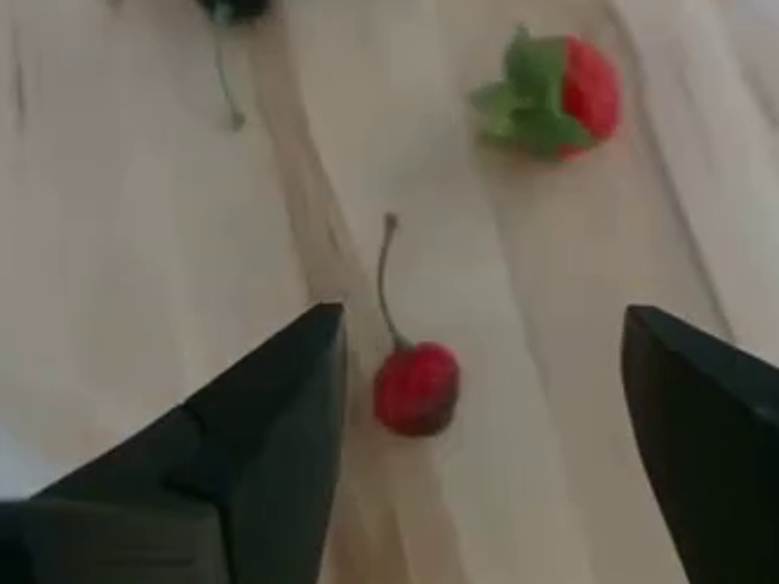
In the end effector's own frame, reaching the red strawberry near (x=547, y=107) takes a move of 19 millimetres right, 10 millimetres up and 99 millimetres forward.
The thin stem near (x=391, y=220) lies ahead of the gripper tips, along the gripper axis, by 103 millimetres.
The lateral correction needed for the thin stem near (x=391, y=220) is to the left.
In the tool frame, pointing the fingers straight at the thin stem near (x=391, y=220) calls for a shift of 22 millimetres left and 23 millimetres down.
